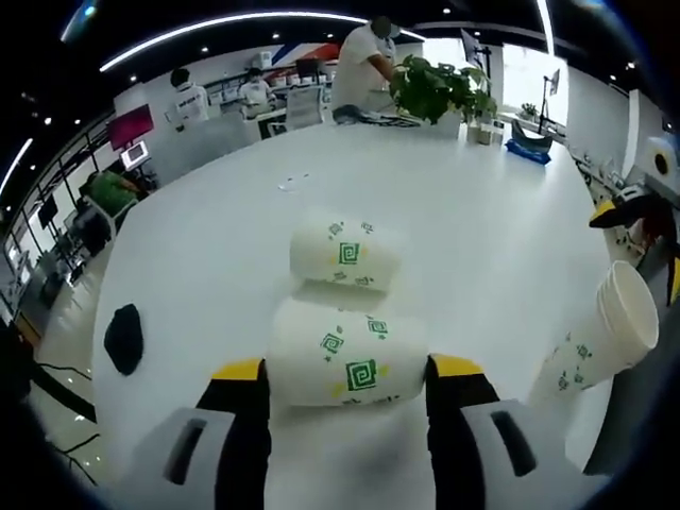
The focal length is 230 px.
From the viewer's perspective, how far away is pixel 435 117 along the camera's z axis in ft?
2.032

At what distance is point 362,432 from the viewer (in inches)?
4.68

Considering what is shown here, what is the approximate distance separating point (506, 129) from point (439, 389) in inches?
36.82

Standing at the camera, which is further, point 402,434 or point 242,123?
point 242,123

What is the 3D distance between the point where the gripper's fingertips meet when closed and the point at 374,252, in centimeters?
8.1

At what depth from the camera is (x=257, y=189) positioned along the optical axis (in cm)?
42.7

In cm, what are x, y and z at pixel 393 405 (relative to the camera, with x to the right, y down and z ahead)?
(3.5, 10.7, 13.2)

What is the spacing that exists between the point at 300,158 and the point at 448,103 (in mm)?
526

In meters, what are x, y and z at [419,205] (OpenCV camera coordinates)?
(0.112, -0.075, 0.319)

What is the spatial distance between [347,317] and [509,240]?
25.9 centimetres

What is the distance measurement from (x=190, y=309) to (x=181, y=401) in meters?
0.109

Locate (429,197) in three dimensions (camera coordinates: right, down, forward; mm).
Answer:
(138, -94, 338)

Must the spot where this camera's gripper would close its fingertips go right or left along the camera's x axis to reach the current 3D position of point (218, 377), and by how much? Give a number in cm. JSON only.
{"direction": "left", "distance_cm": 5.5}

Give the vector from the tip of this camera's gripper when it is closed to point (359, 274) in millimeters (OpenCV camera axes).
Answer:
(15, -35, 59)

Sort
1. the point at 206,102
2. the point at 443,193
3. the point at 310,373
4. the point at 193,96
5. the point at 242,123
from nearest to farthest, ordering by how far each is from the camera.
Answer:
the point at 310,373 < the point at 443,193 < the point at 242,123 < the point at 193,96 < the point at 206,102

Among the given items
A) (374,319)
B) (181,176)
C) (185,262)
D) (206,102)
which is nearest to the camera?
(374,319)

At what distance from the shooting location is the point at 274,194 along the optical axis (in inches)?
15.49

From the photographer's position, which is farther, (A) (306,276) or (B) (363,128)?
(B) (363,128)

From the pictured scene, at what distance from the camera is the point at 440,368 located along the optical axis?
8.7 cm

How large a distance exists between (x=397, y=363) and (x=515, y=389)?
0.405 ft

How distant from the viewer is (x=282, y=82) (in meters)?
4.046

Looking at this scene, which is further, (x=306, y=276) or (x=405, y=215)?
(x=405, y=215)

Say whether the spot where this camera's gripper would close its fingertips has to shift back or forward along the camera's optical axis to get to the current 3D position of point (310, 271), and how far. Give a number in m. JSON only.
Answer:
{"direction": "forward", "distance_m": 0.068}

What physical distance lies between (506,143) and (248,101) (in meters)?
3.860

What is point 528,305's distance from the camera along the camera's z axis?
170mm

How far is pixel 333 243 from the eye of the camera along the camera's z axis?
180 mm

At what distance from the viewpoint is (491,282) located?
0.201 metres
